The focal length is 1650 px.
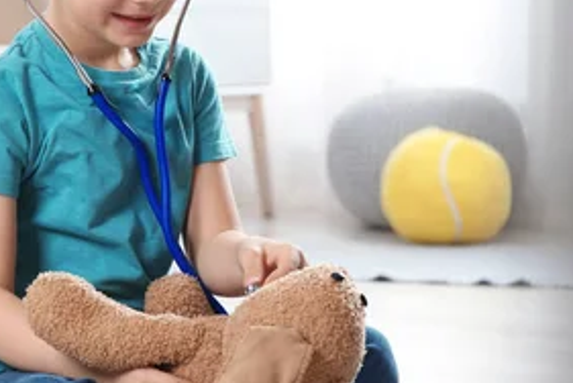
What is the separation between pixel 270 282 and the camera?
1.11m

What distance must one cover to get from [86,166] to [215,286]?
144 millimetres

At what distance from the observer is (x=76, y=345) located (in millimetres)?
1141

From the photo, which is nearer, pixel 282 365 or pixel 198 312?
pixel 282 365

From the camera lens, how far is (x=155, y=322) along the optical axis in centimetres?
115

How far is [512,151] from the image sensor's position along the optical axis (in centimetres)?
343

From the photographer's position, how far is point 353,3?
3.91m

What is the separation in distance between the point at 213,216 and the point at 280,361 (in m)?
0.37

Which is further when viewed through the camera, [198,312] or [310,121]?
[310,121]

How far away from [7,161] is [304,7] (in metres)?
2.82

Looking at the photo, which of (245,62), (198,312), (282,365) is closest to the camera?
(282,365)

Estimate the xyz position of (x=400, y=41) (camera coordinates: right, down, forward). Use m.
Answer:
(0.26, -0.34, 3.81)

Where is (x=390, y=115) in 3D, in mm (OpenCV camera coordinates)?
(228, -168, 3639)

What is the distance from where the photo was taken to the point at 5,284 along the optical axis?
1259 mm

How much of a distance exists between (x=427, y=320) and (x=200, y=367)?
4.26 feet

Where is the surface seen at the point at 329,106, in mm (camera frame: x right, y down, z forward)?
(101, -201, 3927)

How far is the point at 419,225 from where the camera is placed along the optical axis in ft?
11.1

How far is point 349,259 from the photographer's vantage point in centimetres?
311

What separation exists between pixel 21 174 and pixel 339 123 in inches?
96.1

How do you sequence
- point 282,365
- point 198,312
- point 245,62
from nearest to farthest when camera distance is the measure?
point 282,365, point 198,312, point 245,62

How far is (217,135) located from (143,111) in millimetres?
84

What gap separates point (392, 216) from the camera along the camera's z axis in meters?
3.46

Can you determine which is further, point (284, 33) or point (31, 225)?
point (284, 33)
